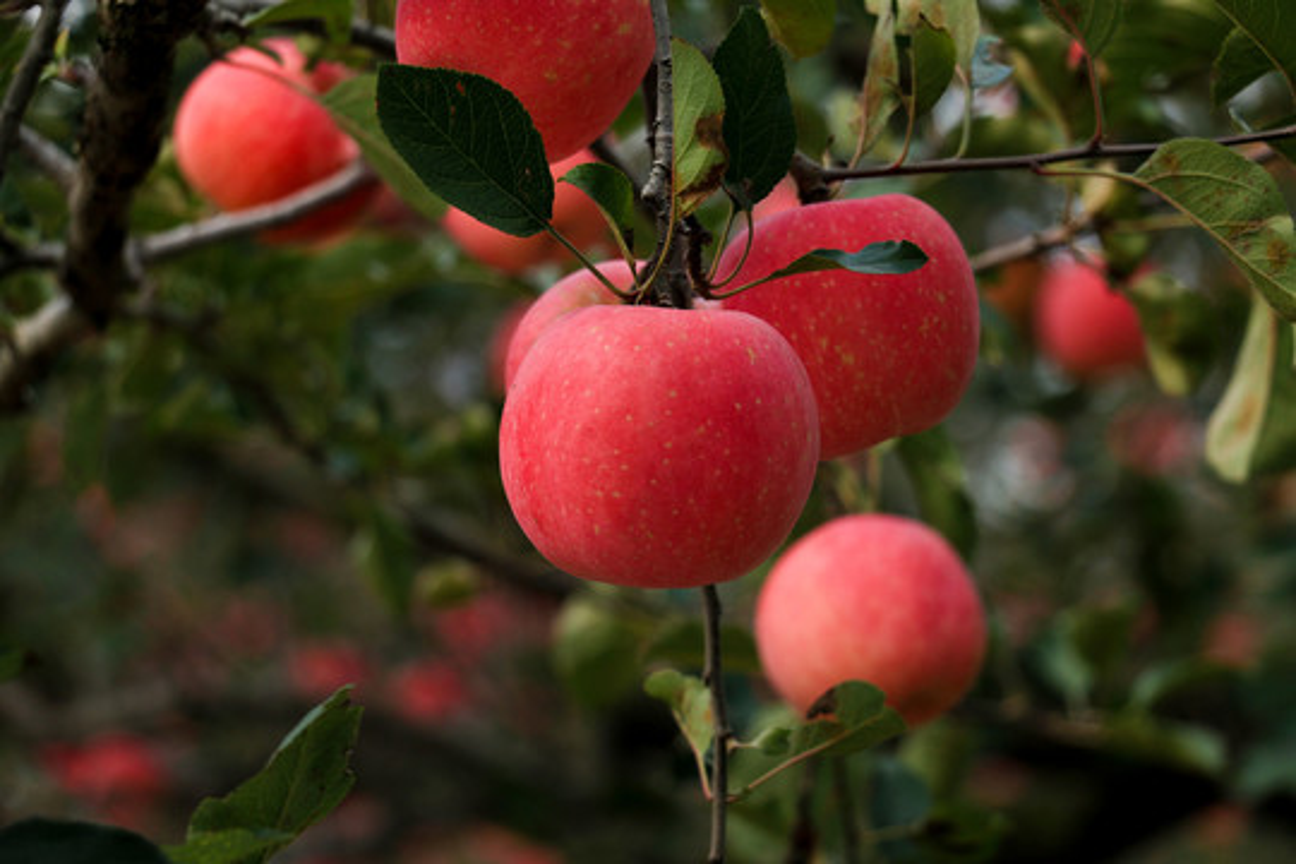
**Would you mind estimating how wide the ripe apple near column 658, row 445 is (cm)? No need to be exact. Answer in JSON.**
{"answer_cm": 8}

**In the real world, how wide is the apple leaf near column 469, row 145 (cm)? No need to be exact. Answer in JSON.**
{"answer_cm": 3}

**Let me check the distance from the green leaf near column 754, row 109 to the ripe apple near column 658, row 445. Report lengths in cm. No need to be exact. Answer in JSON.**
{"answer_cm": 10}

